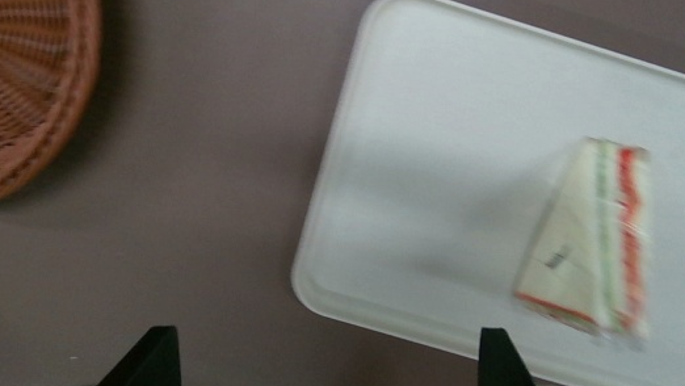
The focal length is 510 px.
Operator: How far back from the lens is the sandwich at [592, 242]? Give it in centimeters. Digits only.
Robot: 39.8
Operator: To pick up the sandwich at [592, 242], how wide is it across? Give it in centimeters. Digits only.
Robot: 8.9
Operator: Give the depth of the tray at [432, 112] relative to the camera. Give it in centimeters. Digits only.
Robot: 39.0
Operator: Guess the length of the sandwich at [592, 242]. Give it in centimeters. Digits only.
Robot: 15.7
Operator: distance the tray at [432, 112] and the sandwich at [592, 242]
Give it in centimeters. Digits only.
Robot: 16.2
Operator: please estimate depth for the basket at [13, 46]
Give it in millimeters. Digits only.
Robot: 383
